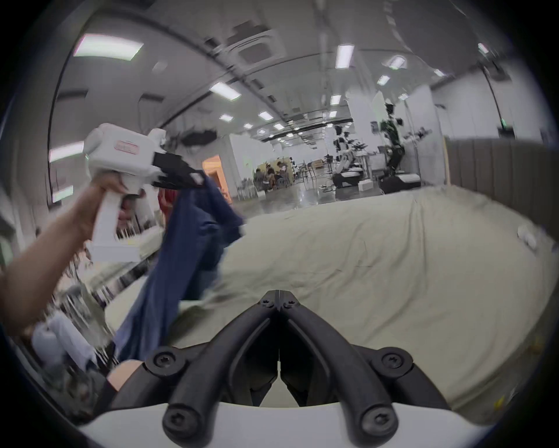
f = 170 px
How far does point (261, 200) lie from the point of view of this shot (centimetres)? Around 560.8 cm.
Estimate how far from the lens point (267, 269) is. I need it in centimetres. About 52.3 cm.
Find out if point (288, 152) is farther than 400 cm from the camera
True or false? true
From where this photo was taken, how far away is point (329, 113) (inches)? 271.4 in from the camera.
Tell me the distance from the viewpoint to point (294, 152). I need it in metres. Its depth is about 7.687 m.
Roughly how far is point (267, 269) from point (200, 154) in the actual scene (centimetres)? About 872.6 cm.
